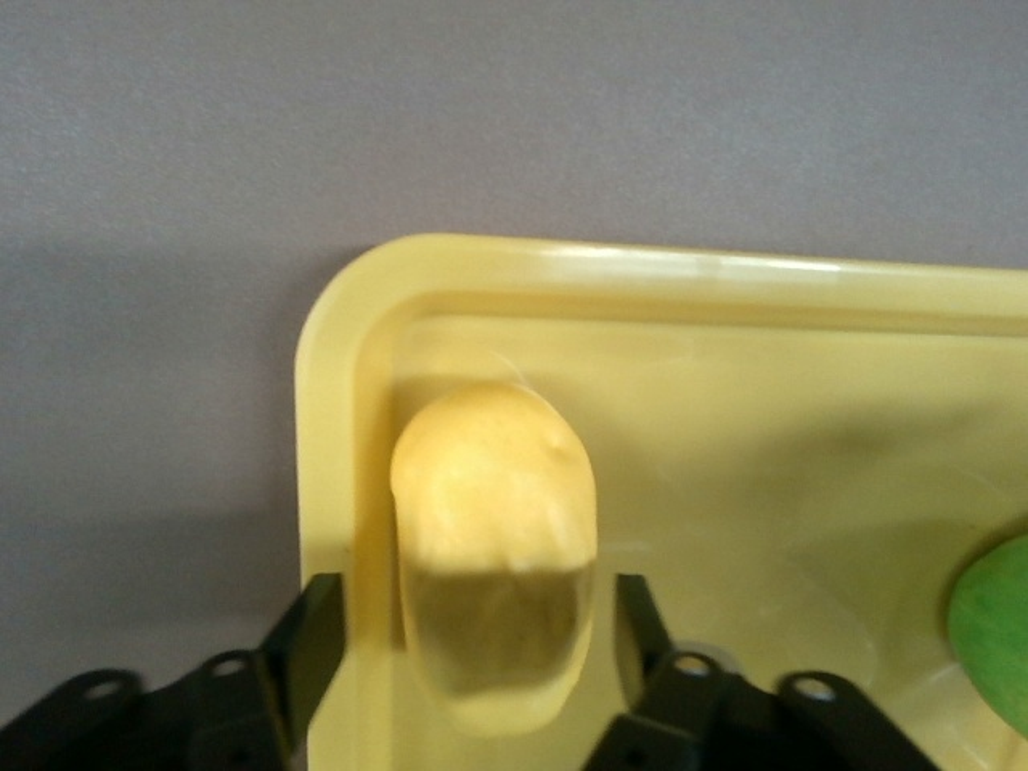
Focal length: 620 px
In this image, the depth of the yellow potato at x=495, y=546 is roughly 5.8 inches.
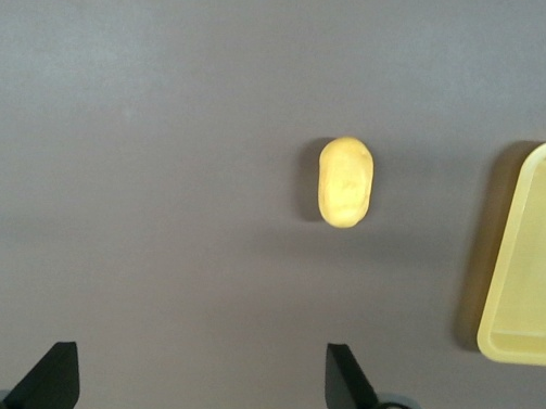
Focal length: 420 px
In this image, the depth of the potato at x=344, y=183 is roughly 16.0 inches.
